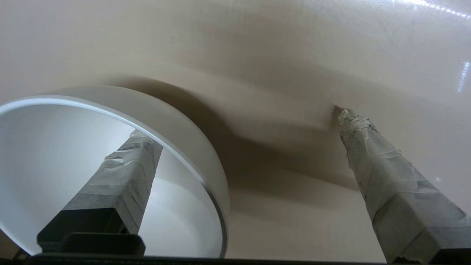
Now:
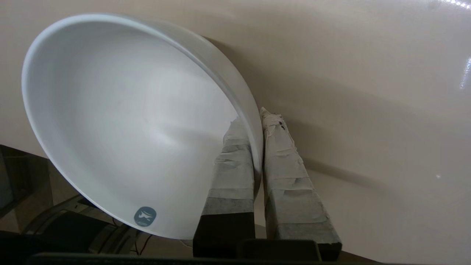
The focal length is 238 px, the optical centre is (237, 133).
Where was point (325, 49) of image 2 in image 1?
[302, 116]
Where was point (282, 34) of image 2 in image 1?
[261, 102]
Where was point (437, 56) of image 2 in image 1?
[410, 126]
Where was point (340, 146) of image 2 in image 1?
[321, 200]
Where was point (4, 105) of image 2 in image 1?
out of view
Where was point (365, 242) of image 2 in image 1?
out of view
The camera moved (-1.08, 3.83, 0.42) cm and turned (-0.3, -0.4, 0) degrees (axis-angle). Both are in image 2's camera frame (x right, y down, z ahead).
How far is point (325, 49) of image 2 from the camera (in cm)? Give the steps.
In image 1: (302, 116)
Lens distortion: small
Without the rotation = (302, 116) rotated by (0.3, 0.4, 0) degrees = (304, 115)
Disparity in y = 115 − 49 = 66 px
Pixels from centre = 115 − 133 = -18 px
Depth = (focal length × move down − pixels from centre × move ahead) / disparity = (238 × 3.83 − (-18) × 0.42) / 66 = (911.54 − (-7.56)) / 66 = 919.1 / 66 = 13.9 cm
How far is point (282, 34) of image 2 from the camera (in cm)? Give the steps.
In image 1: (261, 102)
Lens distortion: small
Without the rotation = (261, 102) rotated by (0.3, 0.4, 0) degrees = (263, 101)
Disparity in y = 101 − 34 = 67 px
Pixels from centre = 101 − 133 = -32 px
Depth = (focal length × move down − pixels from centre × move ahead) / disparity = (238 × 3.83 − (-32) × 0.42) / 67 = (911.54 − (-13.44)) / 67 = 924.98 / 67 = 13.8 cm
